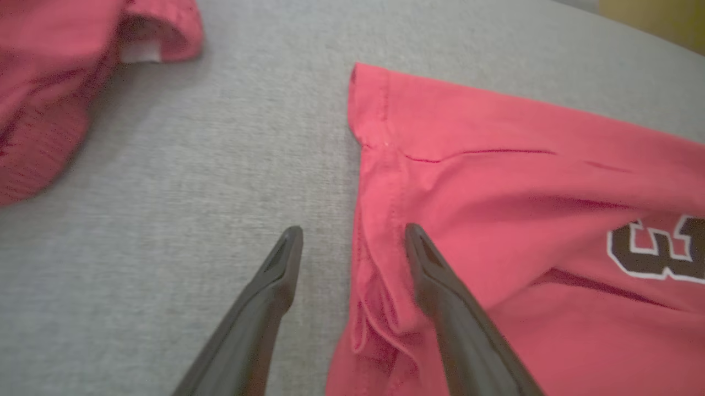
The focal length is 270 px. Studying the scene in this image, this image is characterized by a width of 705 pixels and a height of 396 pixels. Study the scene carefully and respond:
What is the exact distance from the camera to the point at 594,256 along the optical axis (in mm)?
130

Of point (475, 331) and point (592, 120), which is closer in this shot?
point (475, 331)

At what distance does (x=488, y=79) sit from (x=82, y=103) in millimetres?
225

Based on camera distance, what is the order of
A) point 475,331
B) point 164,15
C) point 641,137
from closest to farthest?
1. point 475,331
2. point 164,15
3. point 641,137

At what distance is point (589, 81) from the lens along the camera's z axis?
7.92 inches

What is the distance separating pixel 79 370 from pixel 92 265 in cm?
3.7

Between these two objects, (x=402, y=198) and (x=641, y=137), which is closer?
(x=402, y=198)

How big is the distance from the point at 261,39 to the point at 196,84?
0.169ft

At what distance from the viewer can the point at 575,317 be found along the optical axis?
0.382ft

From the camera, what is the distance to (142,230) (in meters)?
0.10

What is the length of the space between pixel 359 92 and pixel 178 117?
9.0 cm

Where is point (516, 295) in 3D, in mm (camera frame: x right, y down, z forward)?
(69, 36, 112)

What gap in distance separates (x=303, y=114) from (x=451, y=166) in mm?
79

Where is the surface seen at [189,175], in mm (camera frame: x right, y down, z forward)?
(-72, -15, 117)

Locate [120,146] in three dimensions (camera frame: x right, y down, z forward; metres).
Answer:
(-0.105, -0.029, 0.118)

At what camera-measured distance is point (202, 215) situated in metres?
0.11

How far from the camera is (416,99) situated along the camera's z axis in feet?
0.48

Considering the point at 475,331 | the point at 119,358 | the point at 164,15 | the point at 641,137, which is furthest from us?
the point at 641,137

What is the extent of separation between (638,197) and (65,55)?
0.25m

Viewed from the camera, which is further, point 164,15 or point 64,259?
point 164,15

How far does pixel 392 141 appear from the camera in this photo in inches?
5.05

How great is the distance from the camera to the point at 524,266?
106 millimetres

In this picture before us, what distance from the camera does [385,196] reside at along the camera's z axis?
0.11 metres
